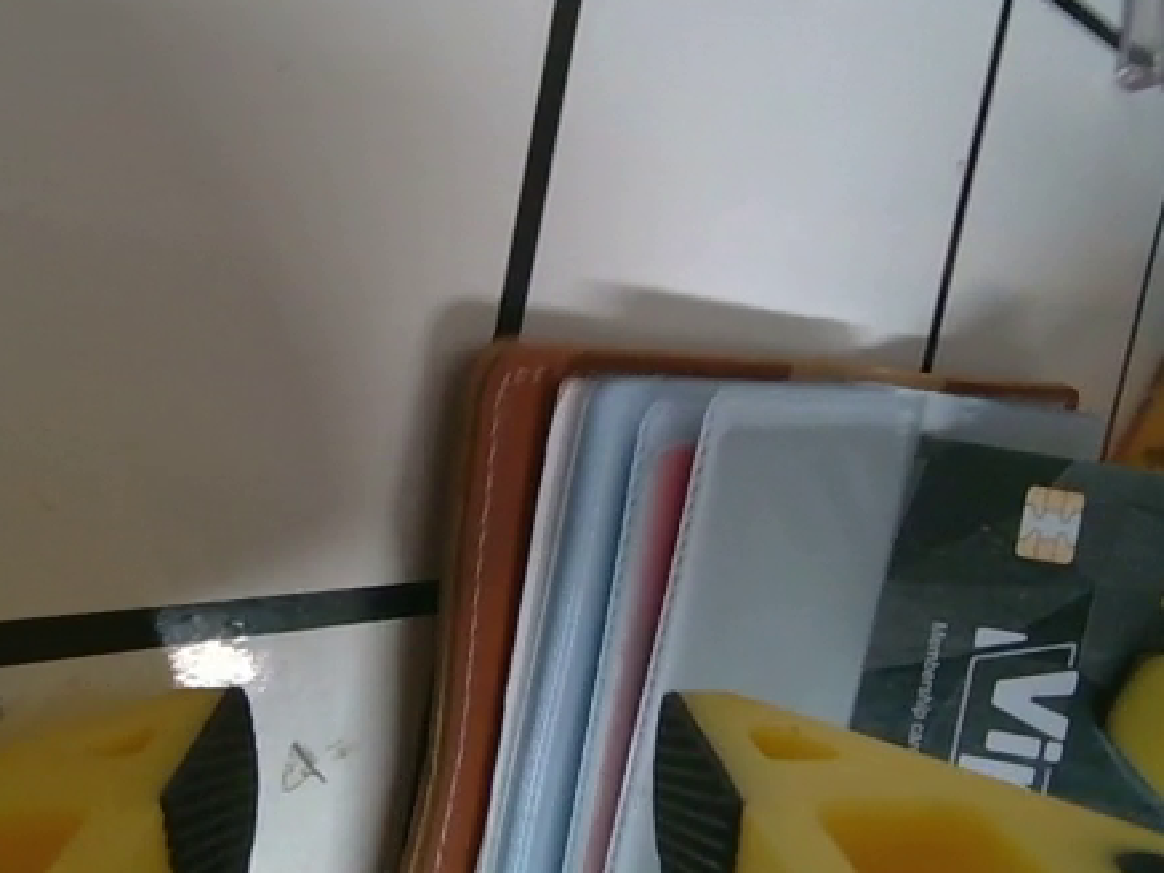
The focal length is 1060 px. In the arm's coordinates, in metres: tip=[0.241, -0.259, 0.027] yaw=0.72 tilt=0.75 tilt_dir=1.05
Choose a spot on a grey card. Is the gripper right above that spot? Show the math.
Grey card: pixel (1045, 602)
Where the gripper would land: (330, 654)
Gap right in the picture ≈ 0.109 m
Gap up in the picture ≈ -0.018 m (measured in the arm's xy plane; from this camera angle, the point appears above the landing spot)
Picture right, in the arm's axes = (cos(yaw), sin(yaw)) = (cos(0.72), sin(0.72)) = (0.752, 0.659)
Picture up, in the arm's axes = (-sin(yaw), cos(yaw)) = (-0.659, 0.752)
Move = gap right × picture right + gap up × picture up = 0.109 × (0.752, 0.659) + (-0.018) × (-0.659, 0.752) = (0.094, 0.058) m
New position = tip + move = (0.241, -0.259) + (0.094, 0.058) = (0.335, -0.201) m
Length of the move = √(0.094² + 0.058²) = 0.110 m
Lined up (within 0.02 m)? 0.110 ≥ 0.02, so no
